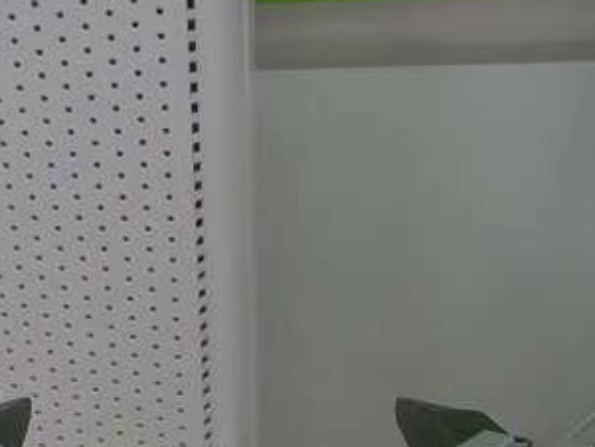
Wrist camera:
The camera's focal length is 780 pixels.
depth of the surface at <346, 410>: 120.8 cm
camera depth of the surface at <483, 184>: 108.2 cm
range to the surface at <99, 345>: 58.5 cm
camera range to the surface at <348, 103>: 104.8 cm
the surface at <99, 345> to the surface at <483, 184> straight line: 65.1 cm
